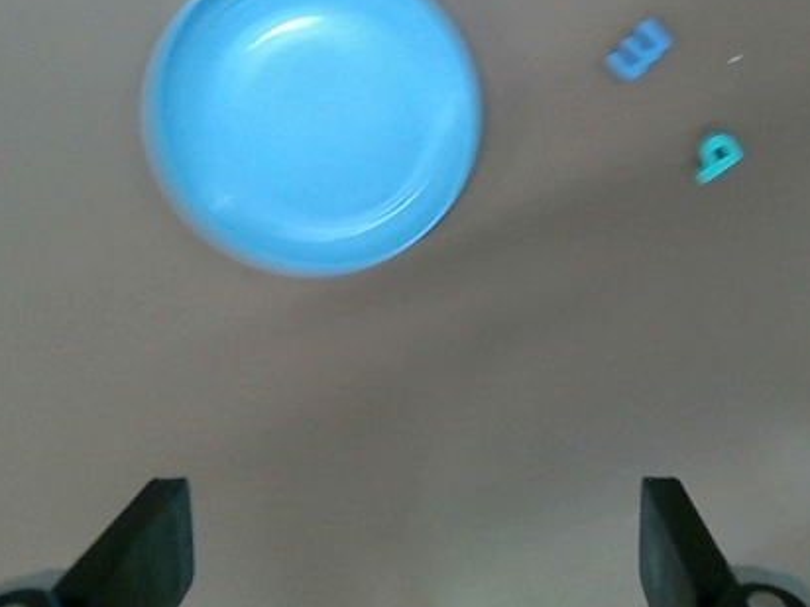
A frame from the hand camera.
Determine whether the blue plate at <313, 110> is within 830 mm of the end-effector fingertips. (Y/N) Y
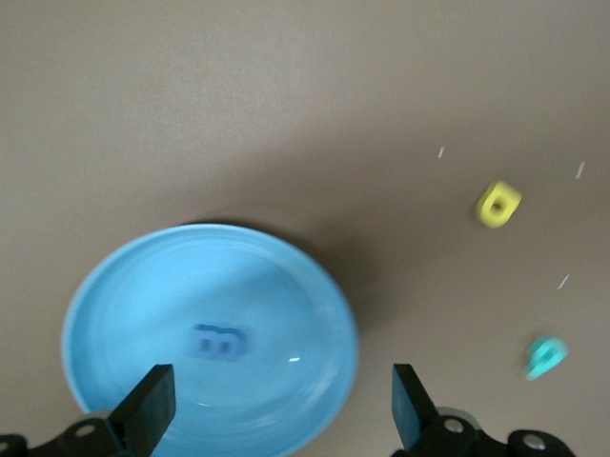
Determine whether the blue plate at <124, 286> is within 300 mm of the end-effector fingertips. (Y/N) Y
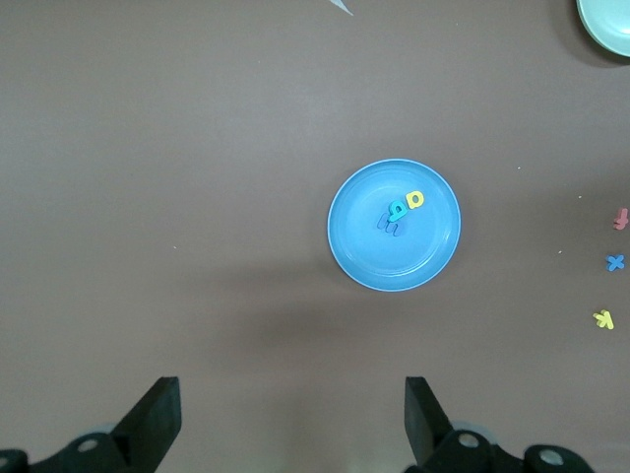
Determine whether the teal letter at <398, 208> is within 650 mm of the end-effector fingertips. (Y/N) Y
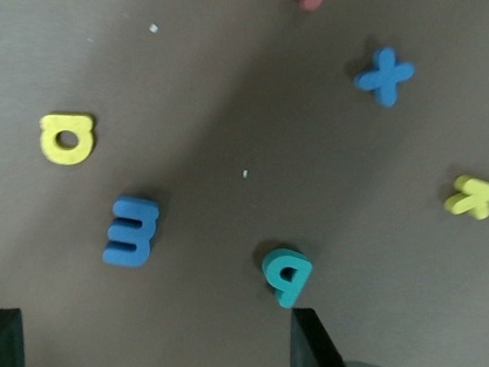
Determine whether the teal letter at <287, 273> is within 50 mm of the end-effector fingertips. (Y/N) N
